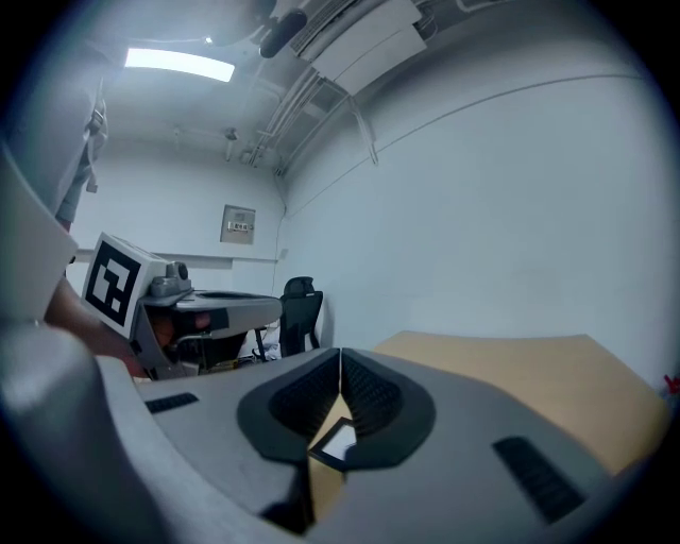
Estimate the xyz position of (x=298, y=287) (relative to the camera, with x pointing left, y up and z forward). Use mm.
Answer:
(325, -138, 1220)

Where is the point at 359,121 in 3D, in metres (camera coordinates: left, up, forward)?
(-0.182, 1.358, 1.150)

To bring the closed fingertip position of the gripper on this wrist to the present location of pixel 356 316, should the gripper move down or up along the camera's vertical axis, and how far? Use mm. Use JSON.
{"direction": "down", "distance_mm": 304}

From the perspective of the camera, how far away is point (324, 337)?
149.0cm

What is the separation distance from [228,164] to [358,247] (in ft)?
7.698

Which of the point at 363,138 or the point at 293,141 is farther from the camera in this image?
the point at 293,141

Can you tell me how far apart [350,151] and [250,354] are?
8.892 ft

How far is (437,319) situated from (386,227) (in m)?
0.648

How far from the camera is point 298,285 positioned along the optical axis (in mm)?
1225

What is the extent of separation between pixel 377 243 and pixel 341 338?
2.766ft

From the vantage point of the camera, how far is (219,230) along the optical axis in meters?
1.751

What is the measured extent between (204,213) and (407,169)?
2.293 m

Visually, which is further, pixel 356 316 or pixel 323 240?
pixel 323 240

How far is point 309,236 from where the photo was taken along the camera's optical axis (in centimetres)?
174.7

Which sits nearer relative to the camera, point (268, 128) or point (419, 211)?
point (419, 211)

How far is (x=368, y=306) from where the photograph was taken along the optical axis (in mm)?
1122

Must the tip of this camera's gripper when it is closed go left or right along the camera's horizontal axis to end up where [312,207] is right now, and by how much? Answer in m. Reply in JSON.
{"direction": "left", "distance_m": 0.297}

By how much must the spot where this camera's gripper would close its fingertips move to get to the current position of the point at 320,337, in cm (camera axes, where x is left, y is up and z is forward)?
(18.9, -63.0, 143.0)

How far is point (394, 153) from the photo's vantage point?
3.207ft

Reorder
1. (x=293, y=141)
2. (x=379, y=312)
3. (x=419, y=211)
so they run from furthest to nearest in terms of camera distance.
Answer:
(x=293, y=141), (x=379, y=312), (x=419, y=211)

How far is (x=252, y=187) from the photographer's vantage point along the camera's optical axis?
206.2cm

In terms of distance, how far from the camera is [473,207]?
63.5cm

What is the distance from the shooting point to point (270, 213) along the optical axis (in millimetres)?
2218

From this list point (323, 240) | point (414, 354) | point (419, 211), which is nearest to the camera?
point (414, 354)

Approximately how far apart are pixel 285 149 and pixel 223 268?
1.871 meters

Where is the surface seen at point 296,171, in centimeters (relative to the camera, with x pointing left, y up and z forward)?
(62.9, 144.7, 210.1)

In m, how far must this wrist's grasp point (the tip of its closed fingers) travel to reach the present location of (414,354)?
0.636
